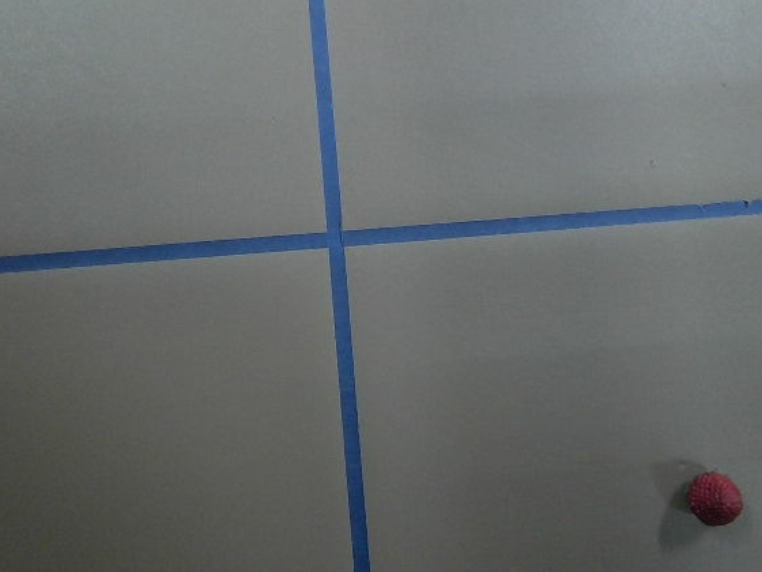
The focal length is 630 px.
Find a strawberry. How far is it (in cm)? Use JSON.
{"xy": [715, 496], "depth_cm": 37.2}
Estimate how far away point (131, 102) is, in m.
0.390
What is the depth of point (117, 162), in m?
0.388
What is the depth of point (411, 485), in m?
0.388
